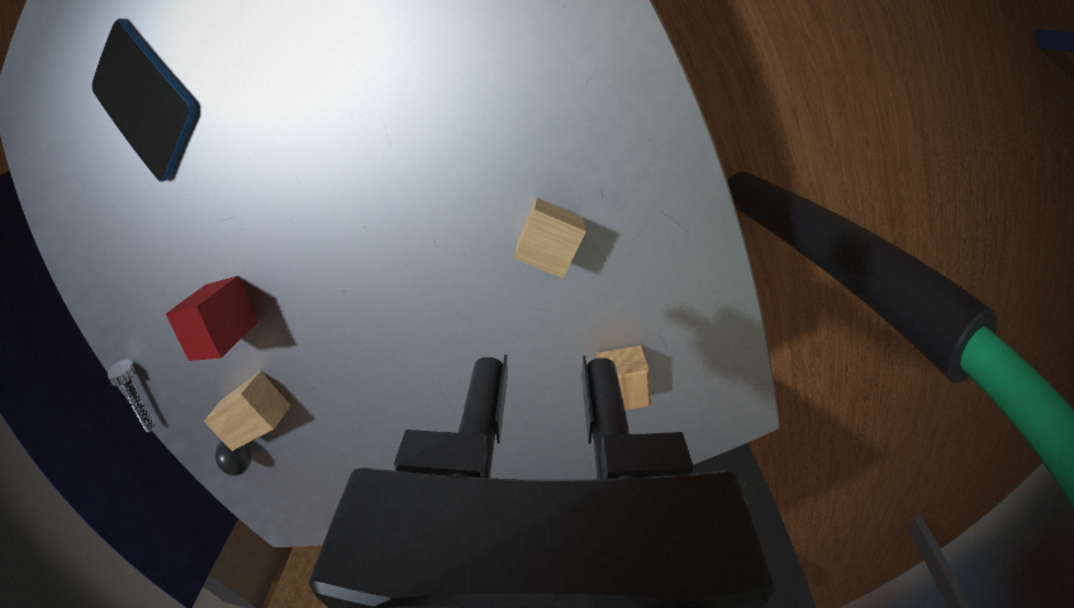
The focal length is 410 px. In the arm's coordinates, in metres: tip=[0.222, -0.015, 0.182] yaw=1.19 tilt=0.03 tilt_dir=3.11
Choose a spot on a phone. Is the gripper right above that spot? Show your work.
Phone: at (143, 99)
Spot straight below the gripper: (547, 263)
Gap right in the image ≈ -0.307 m
Gap up in the image ≈ 0.137 m
Image right, in the arm's axes = (cos(yaw), sin(yaw)) = (cos(1.19), sin(1.19)) = (0.372, 0.928)
Image up, in the arm's axes = (-sin(yaw), cos(yaw)) = (-0.928, 0.372)
Move = gap right × image right + gap up × image up = -0.307 × (0.372, 0.928) + 0.137 × (-0.928, 0.372) = (-0.241, -0.234) m
Goal = tip + move = (0.222, -0.015) + (-0.241, -0.234) = (-0.019, -0.249) m
Length of the move = √((-0.241)² + (-0.234)²) = 0.336 m
Lined up (within 0.02 m)? 0.336 ≥ 0.02, so no
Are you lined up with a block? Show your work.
Block: at (550, 238)
Spot straight below the gripper: (547, 263)
Gap right in the image ≈ 0.001 m
Gap up in the image ≈ 0.014 m
Image right, in the arm's axes = (cos(yaw), sin(yaw)) = (cos(1.19), sin(1.19)) = (0.372, 0.928)
Image up, in the arm's axes = (-sin(yaw), cos(yaw)) = (-0.928, 0.372)
Move = gap right × image right + gap up × image up = 0.001 × (0.372, 0.928) + 0.014 × (-0.928, 0.372) = (-0.013, 0.006) m
Goal = tip + move = (0.222, -0.015) + (-0.013, 0.006) = (0.209, -0.009) m
Length of the move = √((-0.013)² + 0.006²) = 0.014 m
Lined up (within 0.02 m)? 0.014 < 0.02, so yes
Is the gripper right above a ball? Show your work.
Ball: at (233, 459)
Spot straight below the gripper: (547, 263)
Gap right in the image ≈ -0.314 m
Gap up in the image ≈ -0.203 m
Image right, in the arm's axes = (cos(yaw), sin(yaw)) = (cos(1.19), sin(1.19)) = (0.372, 0.928)
Image up, in the arm's axes = (-sin(yaw), cos(yaw)) = (-0.928, 0.372)
Move = gap right × image right + gap up × image up = -0.314 × (0.372, 0.928) + (-0.203) × (-0.928, 0.372) = (0.072, -0.367) m
Goal = tip + move = (0.222, -0.015) + (0.072, -0.367) = (0.294, -0.382) m
Length of the move = √(0.072² + (-0.367)²) = 0.374 m
Lined up (within 0.02 m)? 0.374 ≥ 0.02, so no
